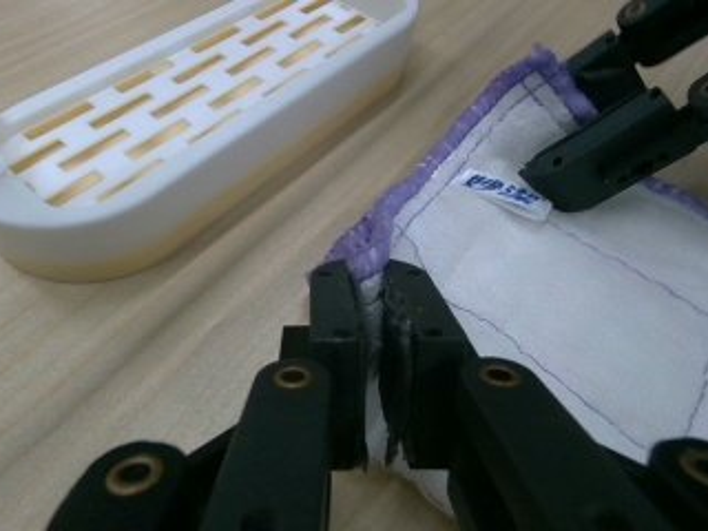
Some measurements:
Checking: how far is pixel (266,317) from pixel (71,337) in cm? Answer in JSON. -> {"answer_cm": 5}
Pixel (474,211) to pixel (251,235), how far in cm? Answer in JSON. -> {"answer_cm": 6}
Please estimate how far pixel (505,348) lies from pixel (361,43). I need it in cm. Answer in JSON. -> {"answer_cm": 11}
Which is further off, pixel (649,56) or pixel (266,317)? Answer in JSON. -> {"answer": "pixel (649,56)"}
Please report the distance between the lens and pixel (71,337). I need it in cm. Answer in JSON. -> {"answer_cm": 12}
